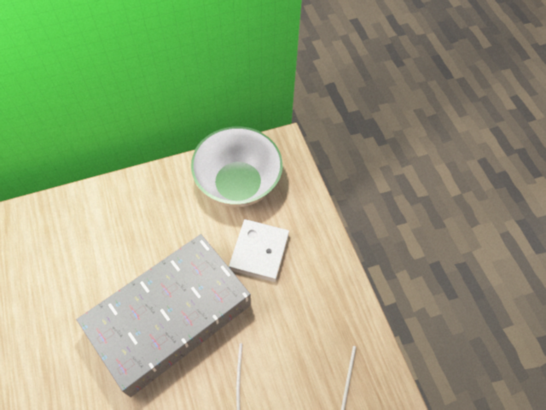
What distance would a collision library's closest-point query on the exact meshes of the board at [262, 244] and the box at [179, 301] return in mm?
8
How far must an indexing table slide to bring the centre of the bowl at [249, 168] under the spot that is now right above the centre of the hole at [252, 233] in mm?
107
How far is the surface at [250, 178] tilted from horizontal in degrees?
0
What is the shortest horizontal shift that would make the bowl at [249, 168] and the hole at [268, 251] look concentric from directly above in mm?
142
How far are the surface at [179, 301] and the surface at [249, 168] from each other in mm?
268
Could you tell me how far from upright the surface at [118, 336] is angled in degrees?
90
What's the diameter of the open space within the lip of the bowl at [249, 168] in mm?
136
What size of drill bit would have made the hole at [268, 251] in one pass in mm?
10
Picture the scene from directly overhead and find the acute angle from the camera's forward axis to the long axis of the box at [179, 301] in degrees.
49
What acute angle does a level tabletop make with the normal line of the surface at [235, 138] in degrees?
25
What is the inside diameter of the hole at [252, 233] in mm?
15
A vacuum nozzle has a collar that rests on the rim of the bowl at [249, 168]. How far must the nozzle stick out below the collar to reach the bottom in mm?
53
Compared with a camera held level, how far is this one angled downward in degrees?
61
